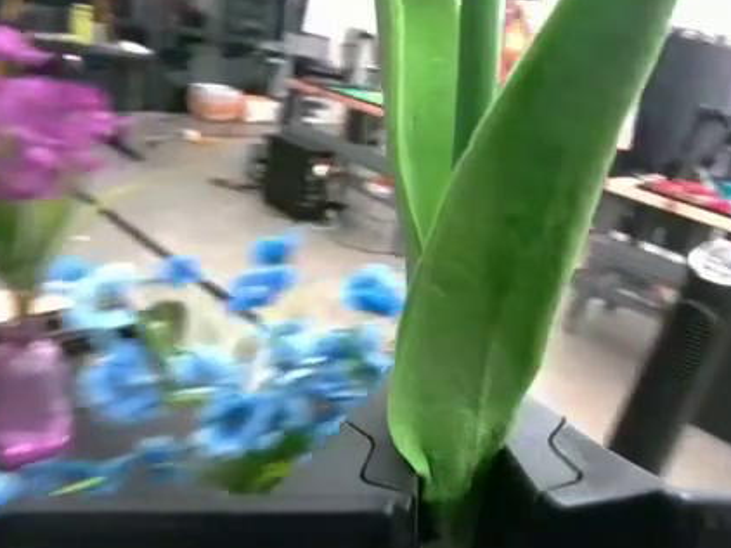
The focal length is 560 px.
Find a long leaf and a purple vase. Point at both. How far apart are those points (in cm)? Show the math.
Long leaf: at (511, 222), depth ≈ 6.4 cm
Purple vase: at (23, 366), depth ≈ 47.4 cm
Offset across the image ≈ 33.6 cm
Depth offset = 47.4 - 6.4 = 41.0 cm
Total distance = sqrt(offset across the image^2 + depth offset^2) = sqrt(33.6^2 + 41.0^2) = 53.0 cm
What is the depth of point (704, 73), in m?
3.034
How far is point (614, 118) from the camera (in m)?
0.061
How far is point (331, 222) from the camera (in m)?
3.855
